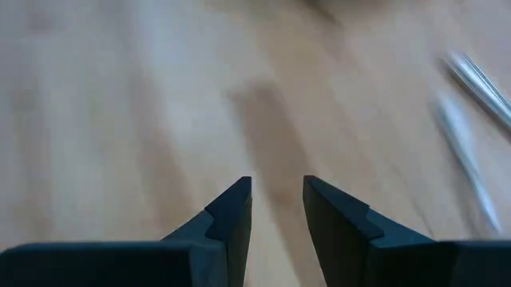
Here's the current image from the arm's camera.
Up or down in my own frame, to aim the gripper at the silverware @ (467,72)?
For pointing at the silverware @ (467,72), the required vertical shift in the gripper's frame is up.

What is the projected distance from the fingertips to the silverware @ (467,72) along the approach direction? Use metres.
That'd be 0.131 m.

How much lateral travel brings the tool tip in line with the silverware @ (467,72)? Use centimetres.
Roughly 17.1 cm to the right for the silverware @ (467,72).

